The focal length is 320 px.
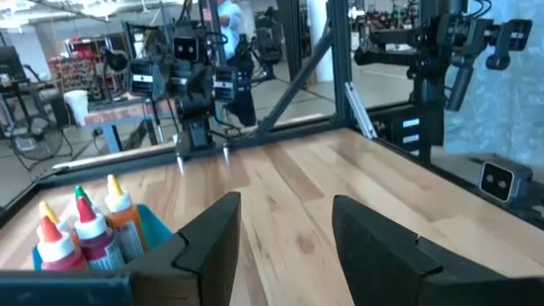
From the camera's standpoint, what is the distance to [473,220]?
36.9 cm

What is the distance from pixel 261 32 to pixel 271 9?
290 mm

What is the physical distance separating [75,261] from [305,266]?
22.6 centimetres

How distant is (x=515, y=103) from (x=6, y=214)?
2.45m

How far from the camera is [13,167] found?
3099mm

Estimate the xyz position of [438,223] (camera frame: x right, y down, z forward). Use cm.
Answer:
(19.3, 8.2, 37.3)

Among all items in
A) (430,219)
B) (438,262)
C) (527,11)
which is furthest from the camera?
(527,11)

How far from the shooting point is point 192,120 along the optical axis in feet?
2.37

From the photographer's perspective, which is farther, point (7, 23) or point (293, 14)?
point (7, 23)

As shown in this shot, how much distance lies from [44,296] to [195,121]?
2.340 feet

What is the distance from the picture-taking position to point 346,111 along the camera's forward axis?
0.80m

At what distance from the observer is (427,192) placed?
0.44 m

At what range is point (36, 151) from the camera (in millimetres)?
3466

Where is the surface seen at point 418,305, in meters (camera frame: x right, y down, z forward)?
(0.028, 0.029, 0.061)

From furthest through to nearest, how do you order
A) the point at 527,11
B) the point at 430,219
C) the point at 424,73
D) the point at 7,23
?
the point at 7,23
the point at 527,11
the point at 424,73
the point at 430,219

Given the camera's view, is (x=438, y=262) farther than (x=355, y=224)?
No

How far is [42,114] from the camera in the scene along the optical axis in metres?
3.75

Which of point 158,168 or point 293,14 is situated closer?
point 158,168

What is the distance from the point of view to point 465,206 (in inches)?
15.65

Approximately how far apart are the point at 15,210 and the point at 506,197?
818 mm

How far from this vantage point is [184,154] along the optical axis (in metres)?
0.73

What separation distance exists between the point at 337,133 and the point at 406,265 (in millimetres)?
694

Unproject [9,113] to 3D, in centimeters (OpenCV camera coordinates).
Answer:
(-312.8, -47.6, 368.4)
